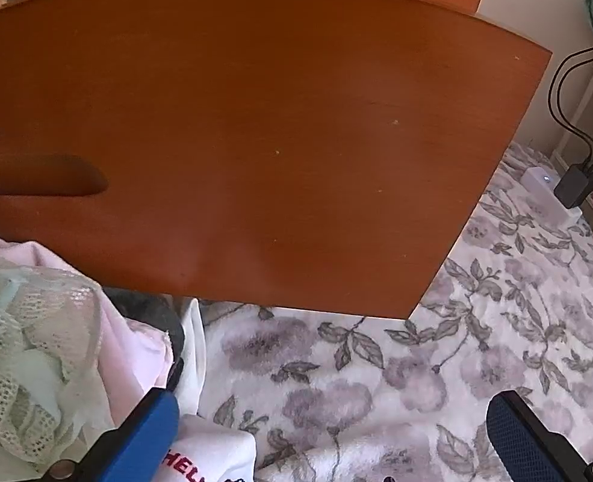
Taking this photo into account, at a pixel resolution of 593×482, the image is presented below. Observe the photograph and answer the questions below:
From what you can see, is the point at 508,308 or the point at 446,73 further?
the point at 508,308

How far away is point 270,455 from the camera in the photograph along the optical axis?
0.236 meters

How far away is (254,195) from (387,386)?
22.1cm

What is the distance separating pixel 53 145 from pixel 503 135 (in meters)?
0.161

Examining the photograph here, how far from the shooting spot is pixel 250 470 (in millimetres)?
202

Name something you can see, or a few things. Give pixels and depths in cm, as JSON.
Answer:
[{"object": "blanket", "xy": [383, 339], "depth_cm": 31.2}, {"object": "charger", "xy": [575, 183], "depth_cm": 44.1}]

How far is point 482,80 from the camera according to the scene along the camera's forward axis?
0.094m

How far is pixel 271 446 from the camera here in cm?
24.1

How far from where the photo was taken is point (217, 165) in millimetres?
124

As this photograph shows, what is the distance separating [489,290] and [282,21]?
36.9 cm

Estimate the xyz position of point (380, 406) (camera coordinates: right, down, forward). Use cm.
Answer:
(6.6, 13.1, 26.9)

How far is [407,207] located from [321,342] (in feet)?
0.659

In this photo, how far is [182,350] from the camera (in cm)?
22.6

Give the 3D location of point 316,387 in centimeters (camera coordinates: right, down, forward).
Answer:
(1.5, 11.5, 27.6)

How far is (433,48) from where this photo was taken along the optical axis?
0.090 metres

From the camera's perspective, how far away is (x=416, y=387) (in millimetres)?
282

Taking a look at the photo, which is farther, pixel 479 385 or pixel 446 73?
pixel 479 385

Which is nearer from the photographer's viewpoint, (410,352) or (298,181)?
(298,181)
